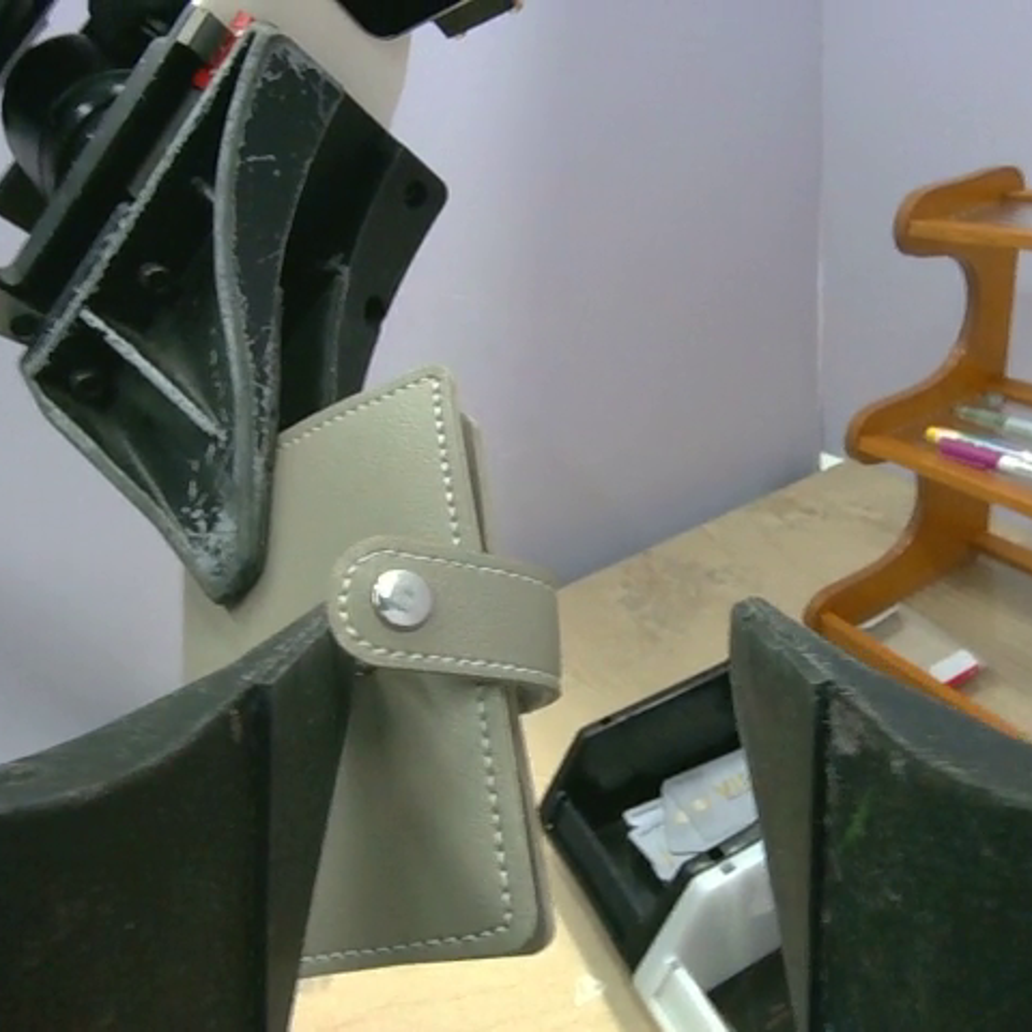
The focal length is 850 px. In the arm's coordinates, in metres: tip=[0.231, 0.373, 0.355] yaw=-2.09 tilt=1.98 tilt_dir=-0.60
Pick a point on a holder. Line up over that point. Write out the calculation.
Holder: pixel (420, 861)
Going straight down, the gripper lands at: (543, 616)
Gap right in the picture ~ -0.024 m
Gap up in the picture ~ -0.031 m
Picture right, in the arm's axes = (cos(yaw), sin(yaw)) = (cos(-2.09), sin(-2.09)) = (-0.496, -0.868)
Picture up, in the arm's axes = (-sin(yaw), cos(yaw)) = (0.868, -0.496)
Move = gap right * picture right + gap up * picture up = -0.024 * (-0.496, -0.868) + (-0.031) * (0.868, -0.496) = (-0.015, 0.036) m
Target = tip + move = (0.231, 0.373) + (-0.015, 0.036) = (0.216, 0.409) m
Length of the move = sqrt((-0.015)**2 + 0.036**2) = 0.039 m
Lined up before moving (within 0.02 m)? 0.039 >= 0.02, so no
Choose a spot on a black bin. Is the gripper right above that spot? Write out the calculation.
Black bin: pixel (674, 807)
Going straight down, the gripper lands at: (543, 616)
Gap right in the picture ~ 0.020 m
Gap up in the picture ~ 0.249 m (measured in the arm's xy plane; from this camera angle, the point appears below the landing spot)
Picture right, in the arm's axes = (cos(yaw), sin(yaw)) = (cos(-2.09), sin(-2.09)) = (-0.496, -0.868)
Picture up, in the arm's axes = (-sin(yaw), cos(yaw)) = (0.868, -0.496)
Move = gap right * picture right + gap up * picture up = 0.020 * (-0.496, -0.868) + 0.249 * (0.868, -0.496) = (0.206, -0.141) m
Target = tip + move = (0.231, 0.373) + (0.206, -0.141) = (0.437, 0.232) m
Length of the move = sqrt(0.206**2 + (-0.141)**2) = 0.250 m
Lined up (within 0.02 m)? 0.250 >= 0.02, so no
